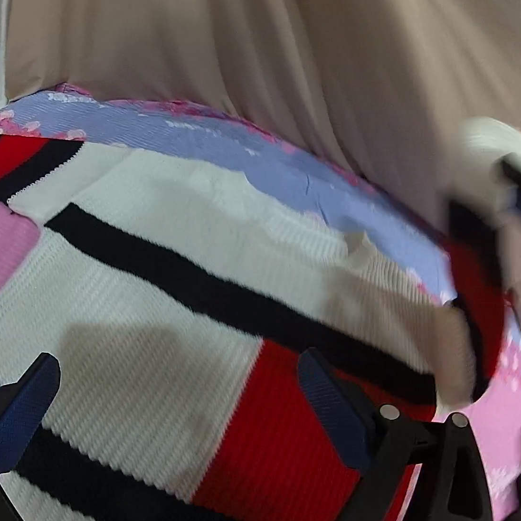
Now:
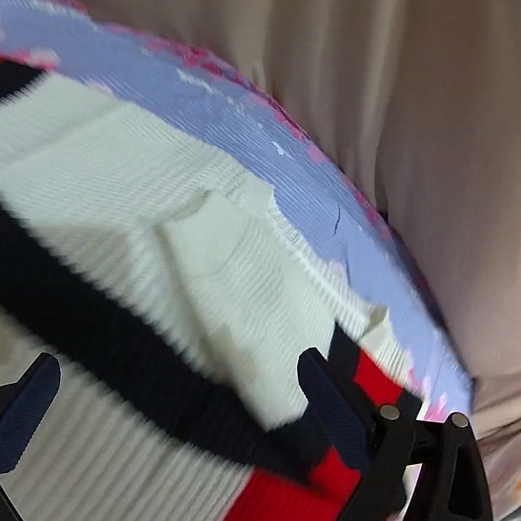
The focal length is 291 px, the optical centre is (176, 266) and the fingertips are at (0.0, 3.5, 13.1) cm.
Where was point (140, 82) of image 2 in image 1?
[143, 135]
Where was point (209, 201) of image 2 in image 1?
[200, 190]
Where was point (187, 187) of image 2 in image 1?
[184, 186]
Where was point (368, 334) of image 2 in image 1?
[350, 256]
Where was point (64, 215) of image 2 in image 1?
[118, 209]
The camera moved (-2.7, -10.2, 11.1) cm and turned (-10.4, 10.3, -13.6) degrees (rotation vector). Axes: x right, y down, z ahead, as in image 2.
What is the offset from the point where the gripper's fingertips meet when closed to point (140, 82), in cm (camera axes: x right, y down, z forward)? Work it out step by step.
In image 1: (143, 135)
Lens distortion: too large to triangulate
Depth by eye ~ 26.0 cm
Right of the camera ~ -3.8 cm
Down from the camera ~ -19.3 cm
From the fingertips = (right, down, depth) - fingertips = (-3.8, -19.3, 26.0) - (0.0, 3.5, 13.1) = (-3.8, -22.8, 12.9) cm
If I closed now, would that point be between the fingertips? no
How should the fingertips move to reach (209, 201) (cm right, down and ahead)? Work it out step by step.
In image 1: (200, 190)
Lens distortion: small
Without the rotation = (200, 190) rotated by (10.4, -10.3, 13.6) degrees = (173, 133)
Shift in y = 133 - 201 = -68 px
Pixels from centre = 133 - 266 = -133 px
Depth = (focal length * move down - pixels from centre * move ahead) / shift = (291 * (-10.2) - (-133) * 11.1) / (-68) = (-2968.2 - (-1476.3)) / (-68) = -1491.9 / (-68) = 21.9 cm
Right of the camera ~ 2.6 cm
Down from the camera ~ -5.0 cm
From the fingertips = (right, down, depth) - fingertips = (2.6, -5.0, 21.9) - (0.0, 3.5, 13.1) = (2.6, -8.5, 8.8) cm
If I closed now, would that point be between the fingertips? no
